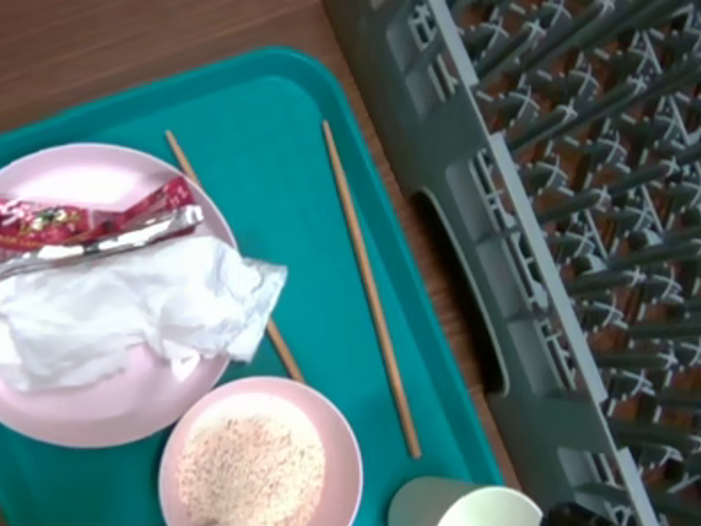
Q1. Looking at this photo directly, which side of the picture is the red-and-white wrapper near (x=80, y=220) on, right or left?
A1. left

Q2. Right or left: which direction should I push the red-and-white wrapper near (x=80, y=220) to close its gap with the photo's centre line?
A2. right

